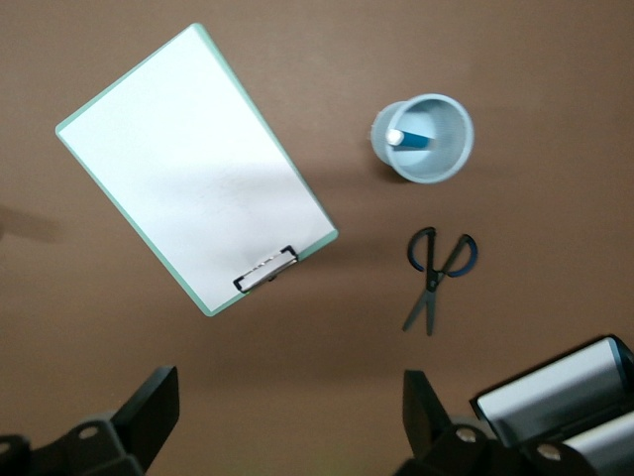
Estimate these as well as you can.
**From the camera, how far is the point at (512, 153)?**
499 mm from the camera.

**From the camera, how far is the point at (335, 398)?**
592 mm from the camera.

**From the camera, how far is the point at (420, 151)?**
487 mm from the camera.

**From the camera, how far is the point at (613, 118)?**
491 mm from the camera.

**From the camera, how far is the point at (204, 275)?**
526 mm from the camera.

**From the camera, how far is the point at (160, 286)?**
531 mm from the camera.

